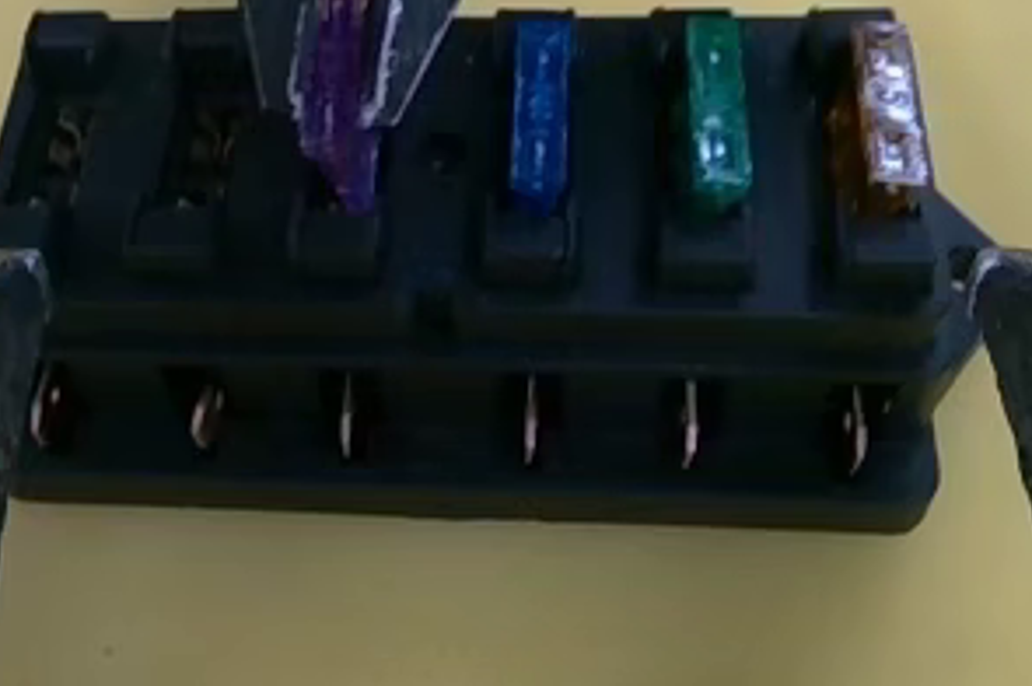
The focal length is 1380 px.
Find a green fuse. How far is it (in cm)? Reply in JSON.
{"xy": [711, 103], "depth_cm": 13.2}
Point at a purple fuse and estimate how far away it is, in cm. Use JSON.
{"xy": [341, 145], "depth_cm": 12.7}
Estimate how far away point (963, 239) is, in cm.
13.7
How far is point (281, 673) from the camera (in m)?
0.139
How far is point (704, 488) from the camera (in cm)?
13.7
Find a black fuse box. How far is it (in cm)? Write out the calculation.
Location: (627, 355)
Edges: (457, 516), (474, 23)
Size in the image = sqrt((474 - 457)**2 + (516 - 23)**2) = 493 px
True size ~ 5.1 cm
Distance from the camera = focal length * true size / size in the image = 1380 * 5.1 / 493 = 14.3 cm
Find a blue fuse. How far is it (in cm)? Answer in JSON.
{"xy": [540, 33], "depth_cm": 13.8}
